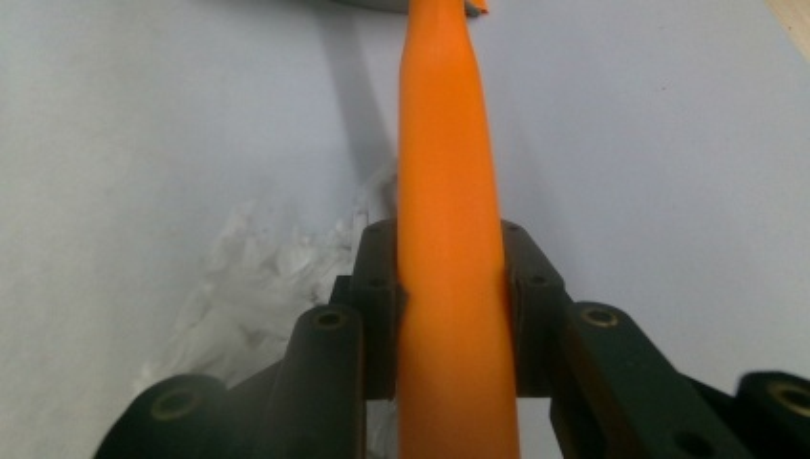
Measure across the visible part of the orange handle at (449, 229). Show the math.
Actual size ≈ 2.1 cm
Endpoints: (400, 231), (499, 228)
Apparent size = sqrt((499 - 400)^2 + (231 - 228)^2) = 99 px
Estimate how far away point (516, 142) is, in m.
0.185
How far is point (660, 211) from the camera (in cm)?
17.8
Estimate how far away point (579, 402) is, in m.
0.064
